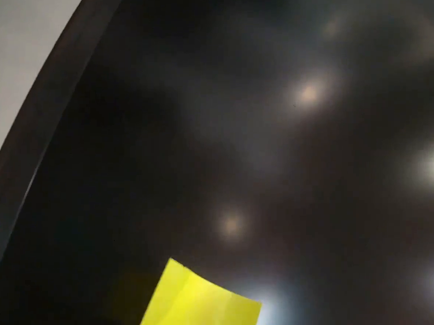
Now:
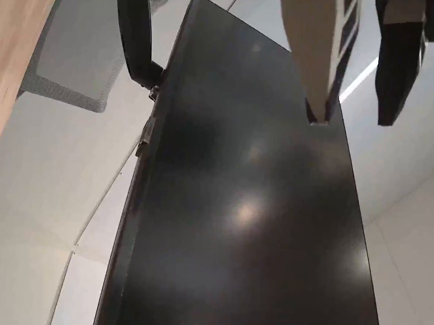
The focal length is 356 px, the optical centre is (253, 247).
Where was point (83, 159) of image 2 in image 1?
out of view
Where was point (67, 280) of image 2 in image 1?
hidden
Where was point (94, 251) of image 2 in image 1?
hidden
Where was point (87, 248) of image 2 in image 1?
hidden
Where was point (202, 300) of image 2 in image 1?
[274, 60]
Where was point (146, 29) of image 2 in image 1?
out of view
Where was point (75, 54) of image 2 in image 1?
out of view
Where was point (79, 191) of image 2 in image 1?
hidden
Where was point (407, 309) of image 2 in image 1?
out of view
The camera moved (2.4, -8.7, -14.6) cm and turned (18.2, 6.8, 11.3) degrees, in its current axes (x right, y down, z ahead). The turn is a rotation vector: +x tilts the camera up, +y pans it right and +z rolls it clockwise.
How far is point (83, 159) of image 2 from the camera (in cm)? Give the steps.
In image 1: out of view, so can't triangulate
Depth ≈ 224.6 cm
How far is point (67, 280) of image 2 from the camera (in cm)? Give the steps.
In image 1: hidden, so can't triangulate
Depth ≈ 258.2 cm
